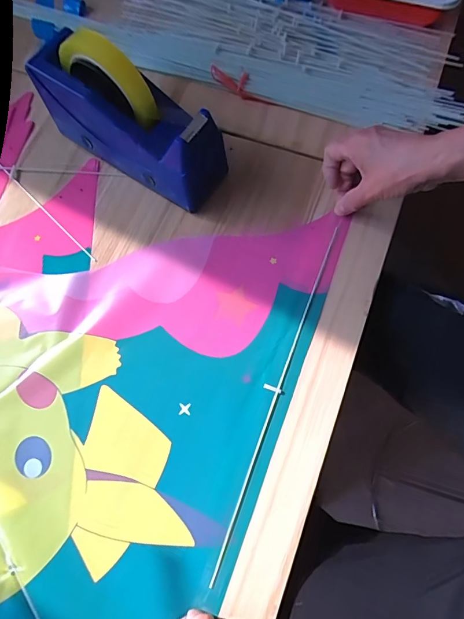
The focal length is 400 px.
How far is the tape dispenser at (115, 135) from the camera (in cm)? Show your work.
Endpoints: (29, 59), (224, 177)
Physical span ≈ 23.5 cm
Span in the image = √((224 − 29)² + (177 − 59)²) = 228 px
Distance from the camera = focal length × physical span ÷ span in the image = 400 × 23.5 ÷ 228 = 41.2 cm
